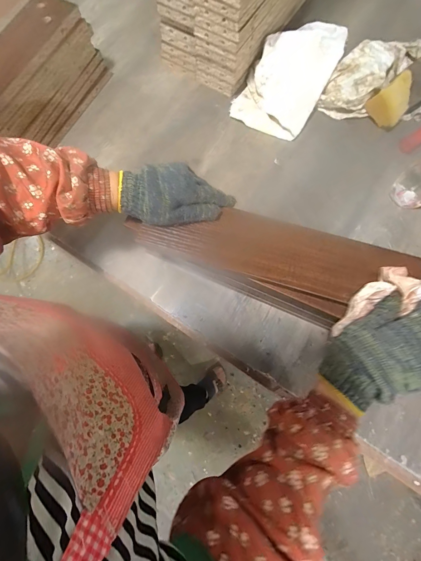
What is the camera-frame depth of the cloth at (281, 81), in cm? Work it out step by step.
Opposite edges: (318, 21), (258, 130)
Physical size across the view ≈ 22.6 cm
Size in pixels = √((318 − 258)² + (130 − 21)²) = 124 px
Focal length ≈ 270 px
Depth = focal length × physical size / size in pixels = 270 × 22.6 / 124 = 49.2 cm
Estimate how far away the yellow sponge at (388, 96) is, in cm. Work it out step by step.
Opposite edges: (367, 113), (412, 75)
Physical size across the view ≈ 10.2 cm
Size in pixels = √((412 − 367)² + (113 − 75)²) = 59 px
Depth = focal length × physical size / size in pixels = 270 × 10.2 / 59 = 46.7 cm
